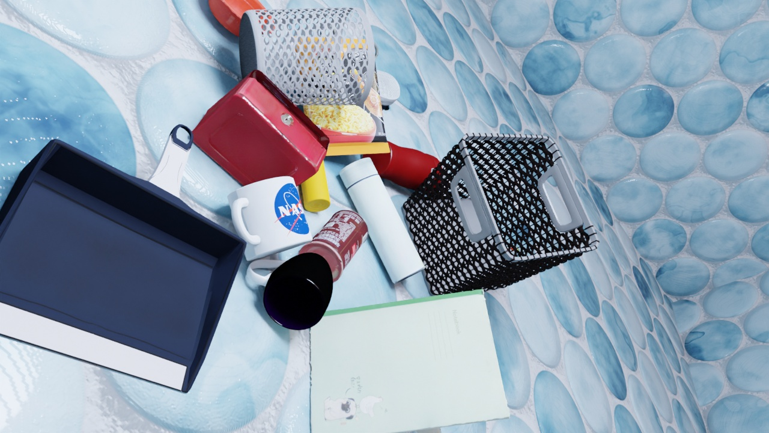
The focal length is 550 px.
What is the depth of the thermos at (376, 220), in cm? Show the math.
Opposite edges: (353, 162), (410, 276)
Actual size across the line of sight ~ 23.3 cm
Size in the image = sqrt((410 - 353)**2 + (276 - 162)**2) = 127 px
Distance = focal length * actual size / size in the image = 550 * 23.3 / 127 = 100.9 cm
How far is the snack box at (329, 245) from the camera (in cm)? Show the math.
Opposite edges: (299, 253), (366, 225)
Actual size across the line of sight ~ 11.4 cm
Size in the image = sqrt((366 - 299)**2 + (253 - 225)**2) = 73 px
Distance = focal length * actual size / size in the image = 550 * 11.4 / 73 = 85.9 cm
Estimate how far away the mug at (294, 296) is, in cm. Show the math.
Opposite edges: (301, 253), (301, 330)
Actual size across the line of sight ~ 10.5 cm
Size in the image = 330 - 253 = 77 px
Distance = focal length * actual size / size in the image = 550 * 10.5 / 77 = 75.0 cm
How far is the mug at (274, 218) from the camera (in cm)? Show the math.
Opposite edges: (256, 182), (279, 252)
Actual size across the line of sight ~ 9.8 cm
Size in the image = sqrt((279 - 256)**2 + (252 - 182)**2) = 74 px
Distance = focal length * actual size / size in the image = 550 * 9.8 / 74 = 72.8 cm
